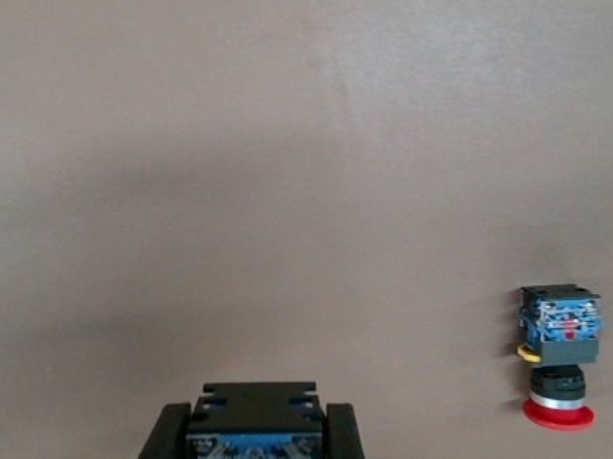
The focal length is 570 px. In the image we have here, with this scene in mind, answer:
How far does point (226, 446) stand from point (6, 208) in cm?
23.8

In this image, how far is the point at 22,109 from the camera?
11.85 inches

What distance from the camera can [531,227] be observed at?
0.33 meters

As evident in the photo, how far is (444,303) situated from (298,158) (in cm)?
12.0

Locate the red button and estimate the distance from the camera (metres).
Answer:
(559, 371), 0.320 metres

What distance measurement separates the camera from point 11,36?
293mm

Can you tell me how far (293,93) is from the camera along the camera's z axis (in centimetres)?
30.6

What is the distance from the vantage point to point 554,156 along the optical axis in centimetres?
31.8

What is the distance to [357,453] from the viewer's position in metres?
0.13

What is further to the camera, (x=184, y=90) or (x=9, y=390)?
(x=9, y=390)

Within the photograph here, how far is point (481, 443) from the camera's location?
352 millimetres

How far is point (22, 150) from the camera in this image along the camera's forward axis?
12.02 inches

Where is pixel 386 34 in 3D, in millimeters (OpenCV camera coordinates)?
(42, -103, 301)

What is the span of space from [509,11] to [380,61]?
0.238 ft

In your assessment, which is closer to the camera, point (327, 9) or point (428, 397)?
point (327, 9)

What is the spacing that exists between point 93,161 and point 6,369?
0.446ft

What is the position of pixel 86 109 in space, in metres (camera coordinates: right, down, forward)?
(-0.118, -0.065, 0.303)

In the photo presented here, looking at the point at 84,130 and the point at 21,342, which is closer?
the point at 84,130
